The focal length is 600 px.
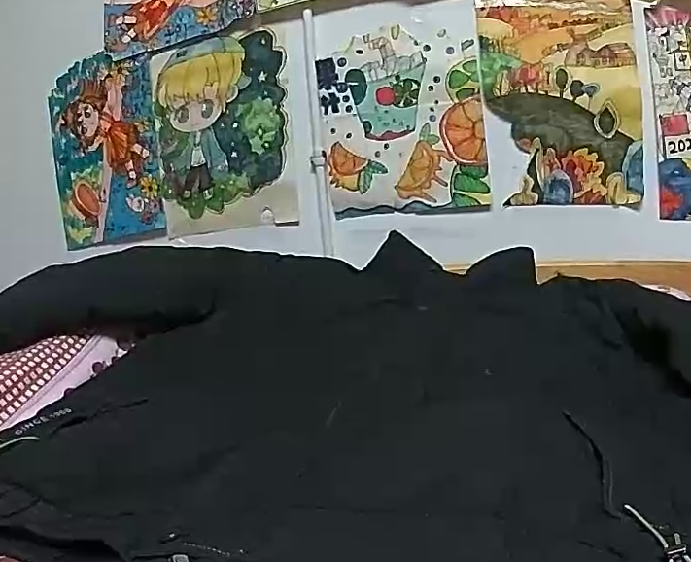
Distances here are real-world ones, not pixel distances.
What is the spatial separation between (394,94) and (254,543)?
82.8 cm

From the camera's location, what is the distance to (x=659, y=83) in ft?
2.775

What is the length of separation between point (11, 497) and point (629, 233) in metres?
0.922

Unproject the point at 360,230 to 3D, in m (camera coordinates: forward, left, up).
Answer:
(1.007, -0.023, 0.084)

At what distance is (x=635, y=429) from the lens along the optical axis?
1.124 ft

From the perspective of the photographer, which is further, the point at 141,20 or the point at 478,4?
the point at 141,20

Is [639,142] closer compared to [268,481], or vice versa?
[268,481]

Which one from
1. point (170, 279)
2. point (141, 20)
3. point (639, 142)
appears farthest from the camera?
point (141, 20)

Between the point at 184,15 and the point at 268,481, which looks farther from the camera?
the point at 184,15

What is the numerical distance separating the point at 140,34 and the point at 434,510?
1.033m

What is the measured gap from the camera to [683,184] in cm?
87.0

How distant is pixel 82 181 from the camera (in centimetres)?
109.6

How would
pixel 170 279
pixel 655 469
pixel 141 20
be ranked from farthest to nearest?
pixel 141 20 > pixel 170 279 > pixel 655 469

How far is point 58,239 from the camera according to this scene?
1.139 meters

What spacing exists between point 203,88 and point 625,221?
2.434ft

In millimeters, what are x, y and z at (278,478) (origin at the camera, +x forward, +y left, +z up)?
(298, 36, -101)

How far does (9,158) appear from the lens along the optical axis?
112.5 centimetres

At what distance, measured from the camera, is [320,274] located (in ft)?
2.399

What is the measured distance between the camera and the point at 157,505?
27.9cm

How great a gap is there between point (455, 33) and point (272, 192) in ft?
1.311

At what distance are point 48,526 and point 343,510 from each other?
15.3 cm

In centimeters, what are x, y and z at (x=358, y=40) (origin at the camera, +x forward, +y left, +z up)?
(93.8, -1.0, 40.1)

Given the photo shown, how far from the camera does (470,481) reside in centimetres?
28.5
